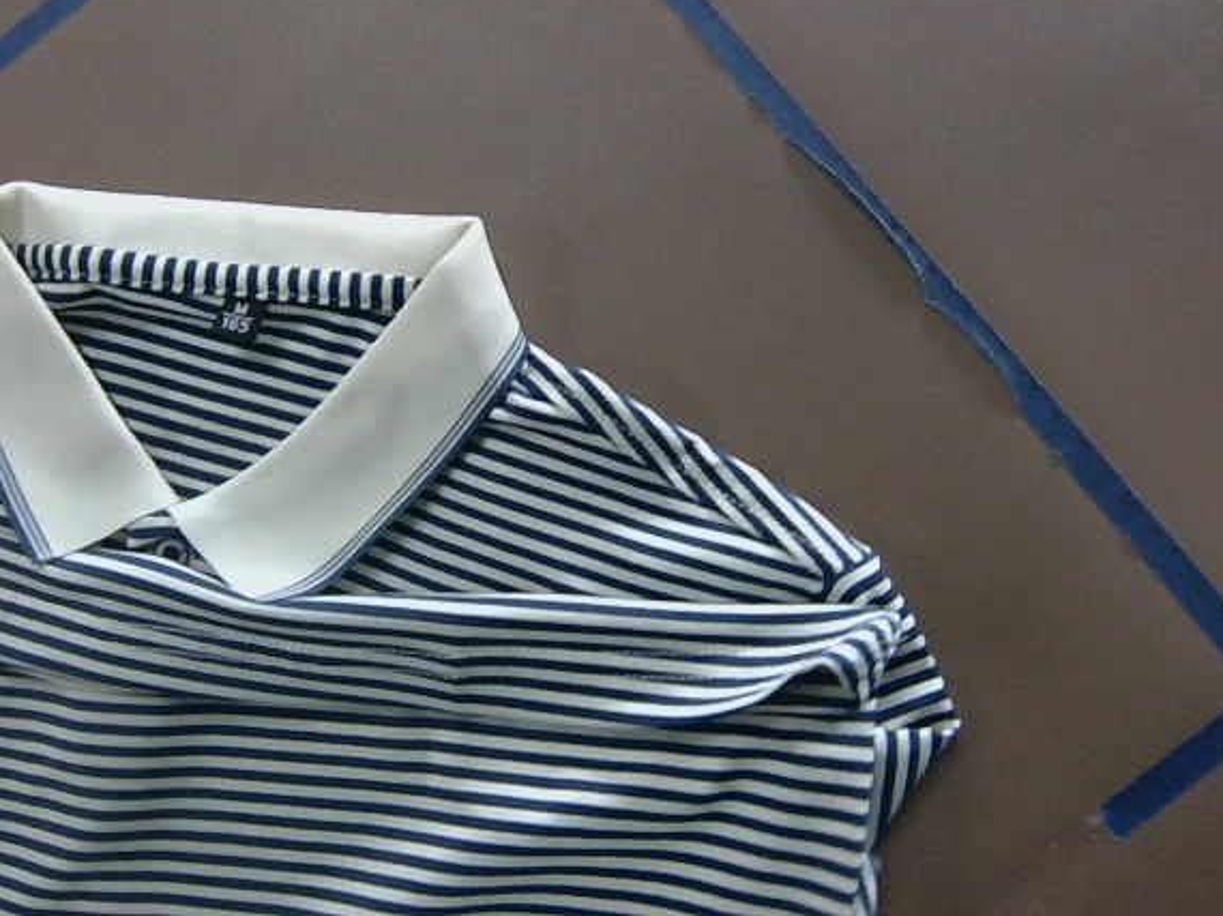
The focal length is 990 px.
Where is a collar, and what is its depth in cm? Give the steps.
Position in the image: (277, 528)
Edge pixels: (208, 561), (236, 202)
Size in the image = √((236 - 208)² + (561 - 202)²) = 360 px
Physical size ≈ 10.8 cm
Distance from the camera = focal length × physical size / size in the image = 990 × 10.8 / 360 = 29.7 cm
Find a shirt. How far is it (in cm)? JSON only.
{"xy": [292, 595], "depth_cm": 27.8}
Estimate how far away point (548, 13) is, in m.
0.317
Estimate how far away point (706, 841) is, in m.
0.265
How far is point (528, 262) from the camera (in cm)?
30.8
